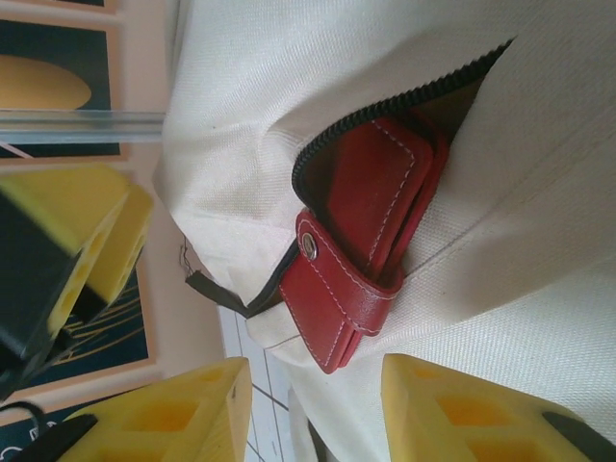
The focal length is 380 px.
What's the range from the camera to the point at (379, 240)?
10.7 cm from the camera.
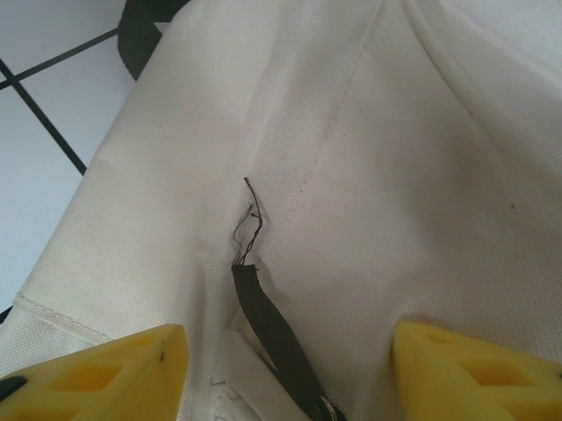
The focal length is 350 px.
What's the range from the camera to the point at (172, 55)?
13.4 cm from the camera.
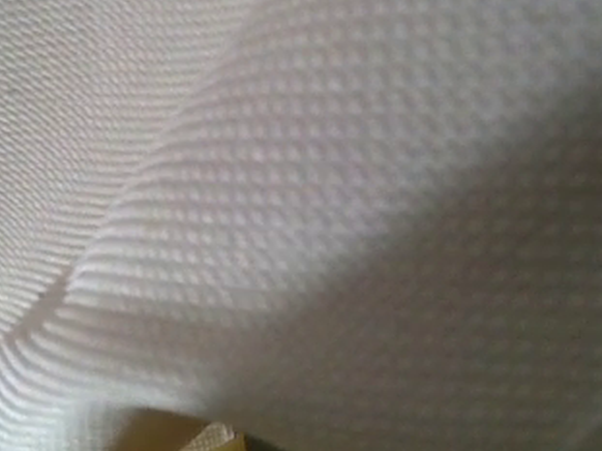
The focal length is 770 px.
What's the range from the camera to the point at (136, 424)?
8.3 cm from the camera.
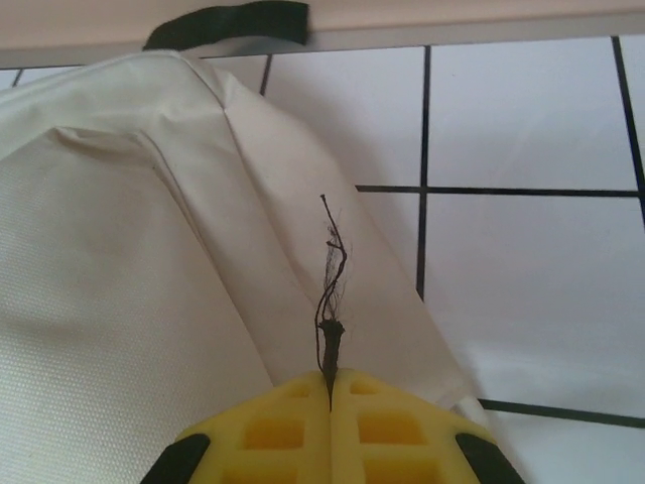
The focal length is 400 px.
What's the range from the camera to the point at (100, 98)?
22.2 cm from the camera.
